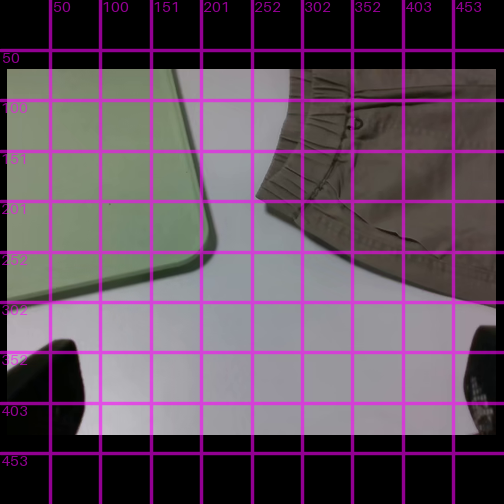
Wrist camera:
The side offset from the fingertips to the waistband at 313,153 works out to 52 millimetres to the right.
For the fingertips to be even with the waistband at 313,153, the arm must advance 336 millimetres.
